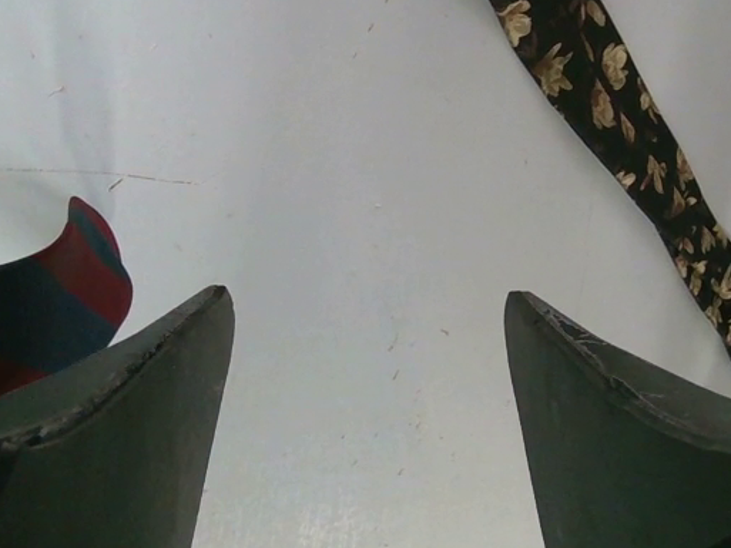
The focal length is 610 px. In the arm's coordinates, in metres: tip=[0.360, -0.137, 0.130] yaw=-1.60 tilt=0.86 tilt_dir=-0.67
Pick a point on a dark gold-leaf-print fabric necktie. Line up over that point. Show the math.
Dark gold-leaf-print fabric necktie: at (559, 30)
Going straight down, the gripper lands at: (193, 214)
Offset right in the image ≈ 0.198 m
Offset up in the image ≈ 0.079 m
Image right, in the arm's axes = (cos(yaw), sin(yaw)) = (cos(-1.60), sin(-1.60)) = (-0.029, -1.000)
Image up, in the arm's axes = (-sin(yaw), cos(yaw)) = (1.000, -0.029)
Move = offset right · image right + offset up · image up = 0.198 · (-0.029, -1.000) + 0.079 · (1.000, -0.029) = (0.073, -0.200) m
New position = tip + move = (0.360, -0.137) + (0.073, -0.200) = (0.433, -0.337) m
Distance to move = √(0.073² + (-0.200)²) = 0.213 m
Lined up before the move (within 0.02 m)? 0.213 ≥ 0.02, so no
